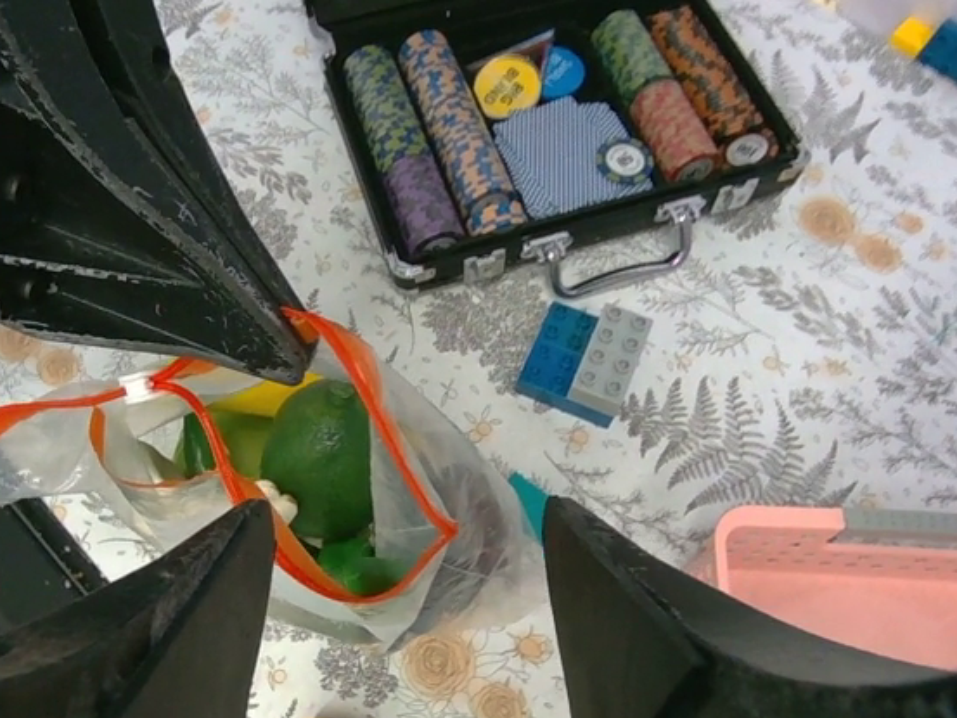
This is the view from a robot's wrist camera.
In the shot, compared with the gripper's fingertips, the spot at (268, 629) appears lower.
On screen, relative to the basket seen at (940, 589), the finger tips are higher.
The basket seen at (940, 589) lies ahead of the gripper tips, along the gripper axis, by 0.12 m.
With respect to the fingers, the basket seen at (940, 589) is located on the right.
